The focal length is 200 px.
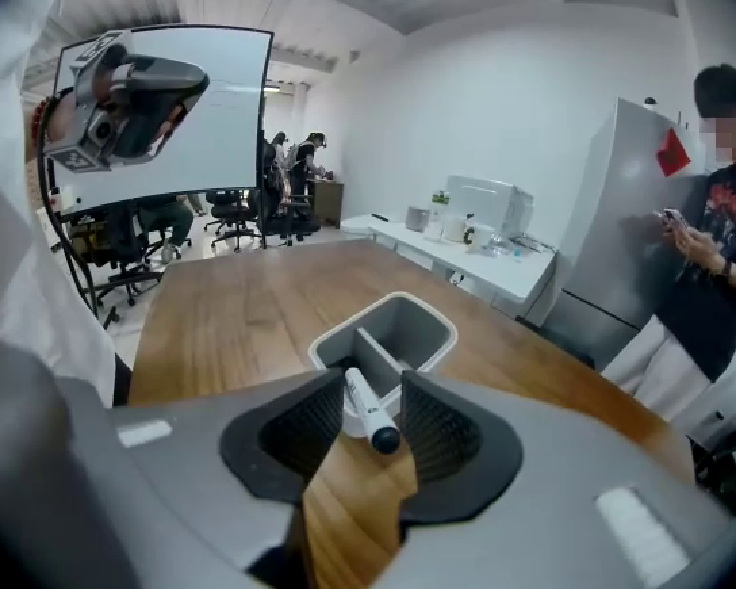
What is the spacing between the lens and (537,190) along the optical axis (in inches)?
41.64

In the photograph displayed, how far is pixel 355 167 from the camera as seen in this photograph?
103.21 inches

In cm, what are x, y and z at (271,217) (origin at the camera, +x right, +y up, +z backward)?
(-86.9, 67.4, -165.0)

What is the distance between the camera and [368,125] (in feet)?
7.149

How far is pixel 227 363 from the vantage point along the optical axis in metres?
0.227

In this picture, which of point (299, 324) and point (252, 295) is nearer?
point (299, 324)

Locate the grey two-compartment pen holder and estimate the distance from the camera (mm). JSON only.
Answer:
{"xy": [429, 326], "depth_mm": 221}

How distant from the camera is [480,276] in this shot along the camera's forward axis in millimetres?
484

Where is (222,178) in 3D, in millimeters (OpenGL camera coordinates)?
(-782, 600, -853)

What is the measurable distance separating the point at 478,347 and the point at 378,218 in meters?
2.181

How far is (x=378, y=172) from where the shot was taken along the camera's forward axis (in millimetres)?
2279

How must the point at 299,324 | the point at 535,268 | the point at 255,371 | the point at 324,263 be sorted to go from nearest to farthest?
the point at 255,371
the point at 299,324
the point at 324,263
the point at 535,268

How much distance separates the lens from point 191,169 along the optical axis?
73.3 centimetres

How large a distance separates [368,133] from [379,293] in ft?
9.108

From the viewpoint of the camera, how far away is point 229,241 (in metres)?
2.342

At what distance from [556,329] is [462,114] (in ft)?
5.861

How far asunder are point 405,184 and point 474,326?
208.5cm

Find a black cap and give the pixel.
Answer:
(386, 440)

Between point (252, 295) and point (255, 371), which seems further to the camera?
point (252, 295)
